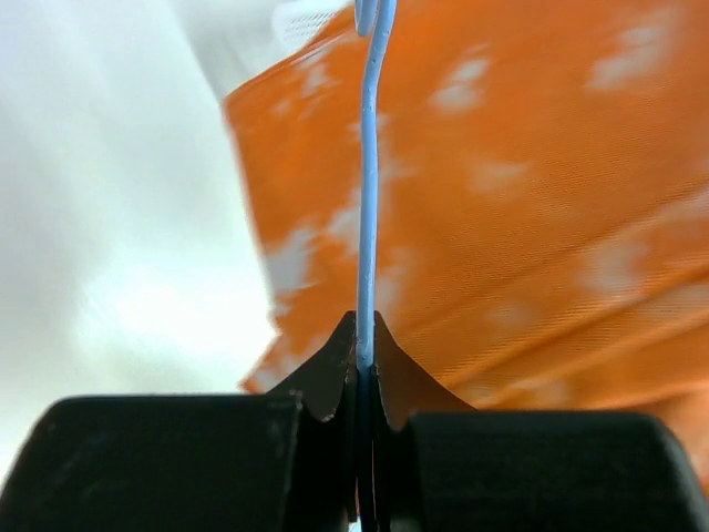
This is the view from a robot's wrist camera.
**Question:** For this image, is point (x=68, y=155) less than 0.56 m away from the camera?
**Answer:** Yes

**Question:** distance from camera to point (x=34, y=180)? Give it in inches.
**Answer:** Roughly 14.0 in from the viewpoint.

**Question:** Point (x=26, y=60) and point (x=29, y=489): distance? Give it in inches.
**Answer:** I get 18.3 in.

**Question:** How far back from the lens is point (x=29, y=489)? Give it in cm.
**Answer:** Roughly 3.1 cm from the viewpoint.

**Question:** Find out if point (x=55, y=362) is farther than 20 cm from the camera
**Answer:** Yes

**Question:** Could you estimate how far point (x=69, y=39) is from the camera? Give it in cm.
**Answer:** Depth: 39.1 cm.

